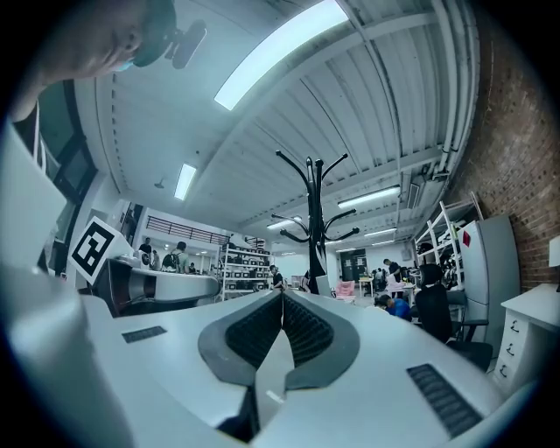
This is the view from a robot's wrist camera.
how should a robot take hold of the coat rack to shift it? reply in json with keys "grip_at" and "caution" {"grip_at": "the central pole, below the hooks", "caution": "keep it upright and move slowly so it doesn't tip or catch on anything"}
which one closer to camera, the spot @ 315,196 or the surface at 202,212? The spot @ 315,196
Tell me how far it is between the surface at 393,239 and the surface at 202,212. Roughly 6.67 m
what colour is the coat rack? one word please black
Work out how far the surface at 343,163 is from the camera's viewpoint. Roughly 1.98 m
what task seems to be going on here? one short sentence it's not clear, but someone seems to be holding or setting up the gripper in a busy workshop or office.
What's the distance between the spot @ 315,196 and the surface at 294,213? Roughly 3.01 m
